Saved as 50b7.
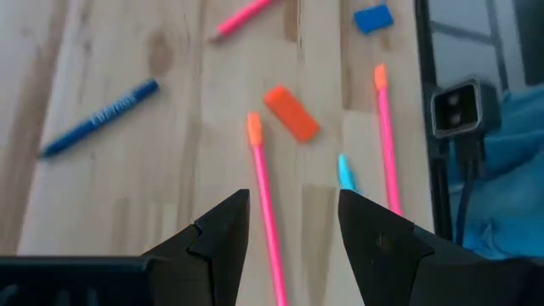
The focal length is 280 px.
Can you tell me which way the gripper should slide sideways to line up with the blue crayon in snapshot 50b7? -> left
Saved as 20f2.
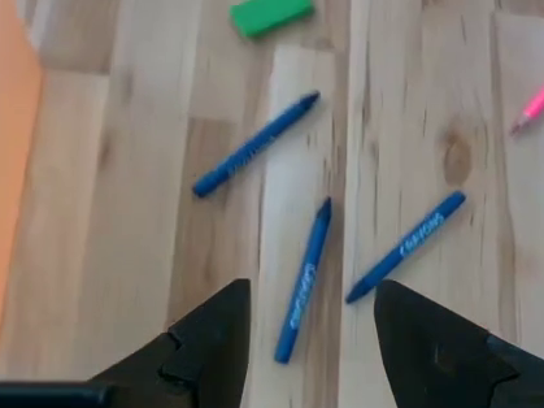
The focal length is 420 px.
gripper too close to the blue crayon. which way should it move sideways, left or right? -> left
